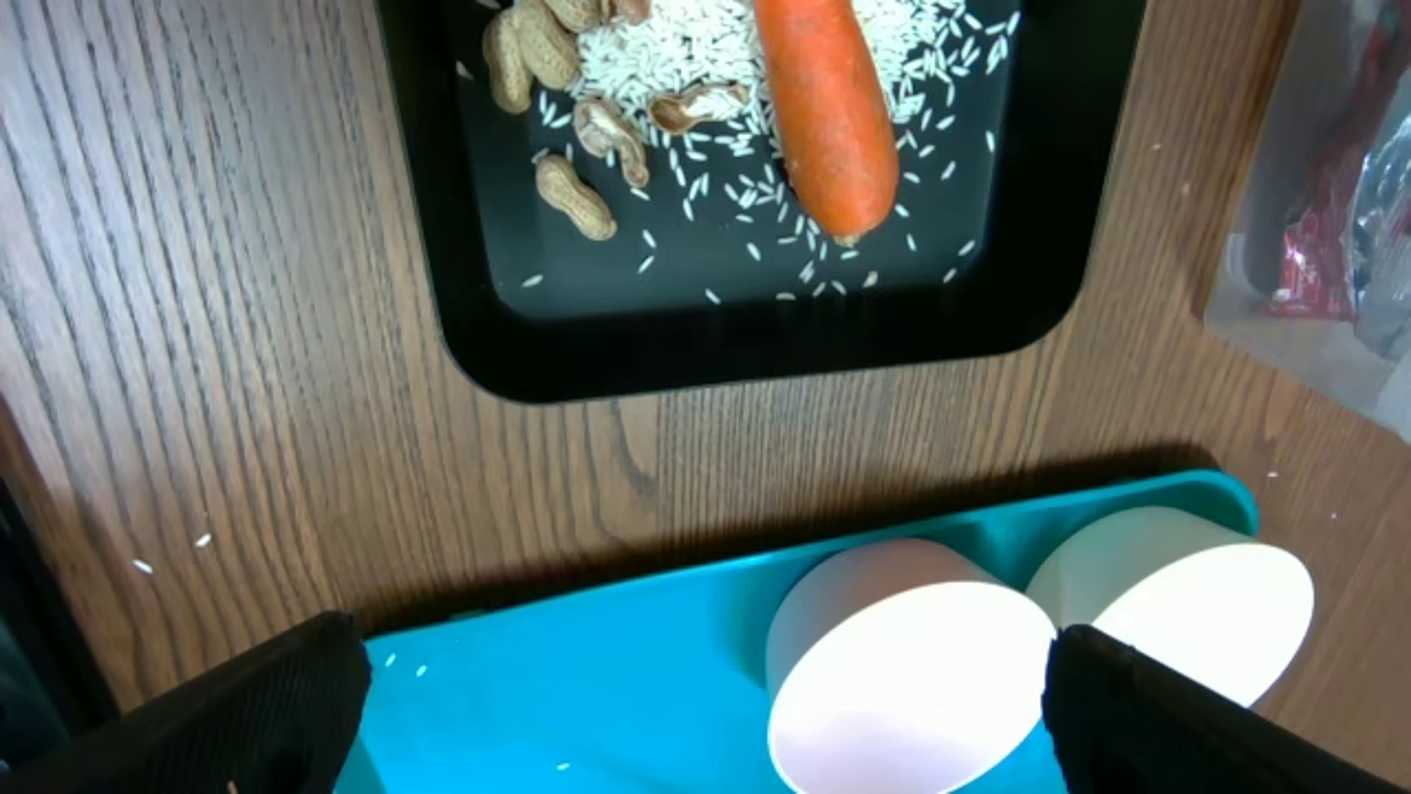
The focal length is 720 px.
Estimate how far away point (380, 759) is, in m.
0.297
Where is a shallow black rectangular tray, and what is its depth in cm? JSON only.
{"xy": [614, 334], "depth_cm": 22.9}
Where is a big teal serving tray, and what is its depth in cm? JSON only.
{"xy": [585, 691], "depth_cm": 30.1}
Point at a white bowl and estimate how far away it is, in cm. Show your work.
Location: (1198, 594)
Edge pixels: (1064, 542), (1299, 643)
Apparent size = sqrt((1299 - 1064)**2 + (643 - 542)**2) = 256 px
Real size ~ 10.8 cm
Distance from the camera = focal length * real size / apparent size = 720 * 10.8 / 256 = 30.4 cm
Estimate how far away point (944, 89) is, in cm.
21.8
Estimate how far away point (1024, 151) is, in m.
0.223
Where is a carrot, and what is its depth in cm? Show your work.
Location: (830, 102)
Edge pixels: (780, 127), (885, 105)
Apparent size = sqrt((885 - 780)**2 + (127 - 105)**2) = 107 px
Real size ~ 2.9 cm
Distance from the camera = focal length * real size / apparent size = 720 * 2.9 / 107 = 19.5 cm
